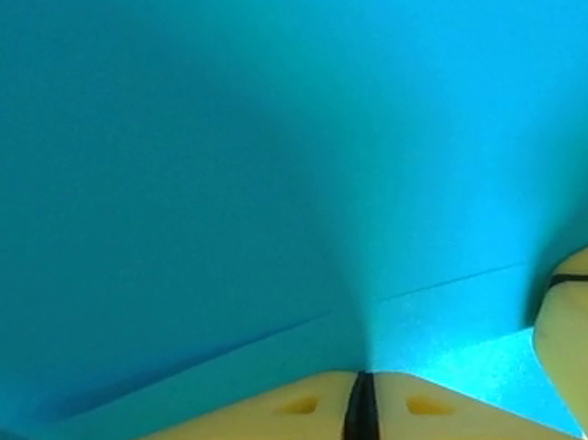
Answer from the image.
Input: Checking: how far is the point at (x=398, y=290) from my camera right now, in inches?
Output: 3.5 in
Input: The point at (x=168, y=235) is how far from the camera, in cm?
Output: 6.8 cm
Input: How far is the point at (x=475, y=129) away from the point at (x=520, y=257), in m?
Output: 0.028 m
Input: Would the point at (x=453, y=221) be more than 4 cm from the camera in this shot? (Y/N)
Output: Y
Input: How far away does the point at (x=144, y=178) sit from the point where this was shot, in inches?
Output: 2.5 in
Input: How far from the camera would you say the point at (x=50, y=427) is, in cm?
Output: 7.1 cm
